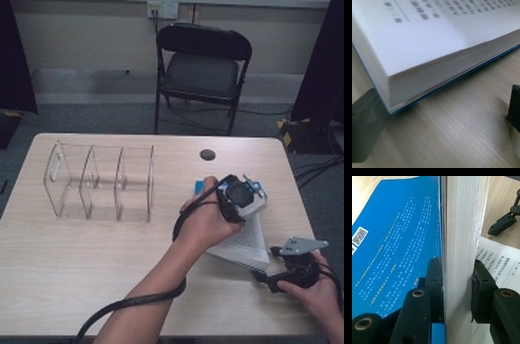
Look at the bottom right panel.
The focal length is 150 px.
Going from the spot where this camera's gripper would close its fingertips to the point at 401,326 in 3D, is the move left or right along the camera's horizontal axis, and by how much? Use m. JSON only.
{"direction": "left", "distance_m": 0.024}

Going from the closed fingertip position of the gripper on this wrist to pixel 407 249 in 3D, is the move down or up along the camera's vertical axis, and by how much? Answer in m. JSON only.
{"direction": "up", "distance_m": 0.023}

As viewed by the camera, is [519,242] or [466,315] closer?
[466,315]

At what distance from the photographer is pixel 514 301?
2.54 inches

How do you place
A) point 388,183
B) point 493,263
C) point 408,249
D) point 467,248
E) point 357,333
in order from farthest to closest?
point 388,183 > point 408,249 > point 493,263 > point 467,248 > point 357,333

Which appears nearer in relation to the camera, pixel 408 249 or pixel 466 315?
pixel 466 315

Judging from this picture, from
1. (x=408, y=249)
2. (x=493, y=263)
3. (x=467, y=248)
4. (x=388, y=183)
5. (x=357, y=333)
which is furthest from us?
(x=388, y=183)

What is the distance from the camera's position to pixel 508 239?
9.58 inches

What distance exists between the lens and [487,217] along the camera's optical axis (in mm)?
255

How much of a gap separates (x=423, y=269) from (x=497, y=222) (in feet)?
0.426

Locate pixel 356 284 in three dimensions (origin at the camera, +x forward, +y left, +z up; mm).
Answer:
(236, 123, -38)

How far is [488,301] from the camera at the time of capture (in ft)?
0.253

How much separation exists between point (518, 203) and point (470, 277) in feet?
0.621

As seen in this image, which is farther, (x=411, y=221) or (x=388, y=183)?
(x=388, y=183)

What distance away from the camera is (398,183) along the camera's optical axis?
0.285 m

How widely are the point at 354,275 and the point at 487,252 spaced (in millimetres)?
212

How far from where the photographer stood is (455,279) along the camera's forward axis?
8.3 centimetres

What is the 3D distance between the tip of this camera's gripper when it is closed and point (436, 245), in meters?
0.132

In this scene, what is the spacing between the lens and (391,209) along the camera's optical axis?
27.0cm

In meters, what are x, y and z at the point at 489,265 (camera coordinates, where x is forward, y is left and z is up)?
(0.223, -0.079, -0.008)

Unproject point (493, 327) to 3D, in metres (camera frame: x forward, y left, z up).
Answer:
(0.074, -0.028, -0.033)

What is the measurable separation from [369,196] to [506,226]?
247 millimetres

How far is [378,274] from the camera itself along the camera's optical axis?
23.7 cm

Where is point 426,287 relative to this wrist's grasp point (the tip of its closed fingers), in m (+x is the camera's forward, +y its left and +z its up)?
(-0.033, 0.017, -0.008)

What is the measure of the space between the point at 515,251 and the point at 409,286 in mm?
167

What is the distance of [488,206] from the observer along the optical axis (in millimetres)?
260
